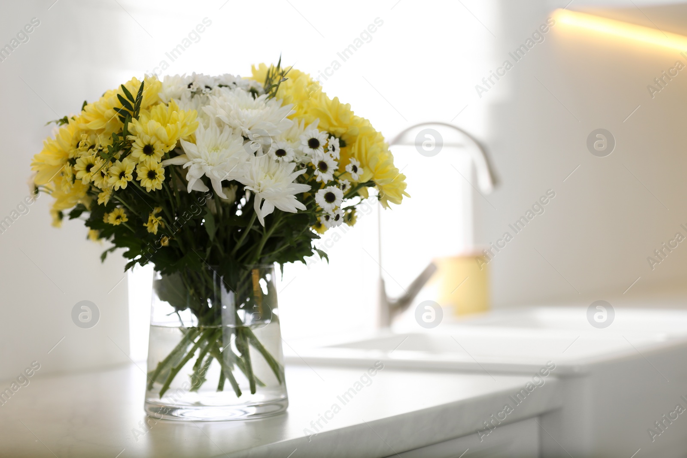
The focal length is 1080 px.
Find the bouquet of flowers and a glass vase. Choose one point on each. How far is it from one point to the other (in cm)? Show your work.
Bouquet of flowers: pixel (216, 193), depth ≈ 117.2 cm
Glass vase: pixel (216, 346), depth ≈ 120.3 cm
Gap in the image plane ≈ 17.0 cm
Depth gap = 120.3 − 117.2 = 3.1 cm
Distance = √(gap in the image plane² + depth gap²) = √(17.0² + 3.1²) = 17.3 cm
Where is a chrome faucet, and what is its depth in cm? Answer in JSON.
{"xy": [427, 274], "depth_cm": 198.1}
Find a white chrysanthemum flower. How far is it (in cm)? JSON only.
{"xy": [250, 114], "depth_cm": 115.6}
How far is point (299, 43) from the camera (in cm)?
194.2
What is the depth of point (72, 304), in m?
1.58
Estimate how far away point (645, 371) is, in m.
1.56
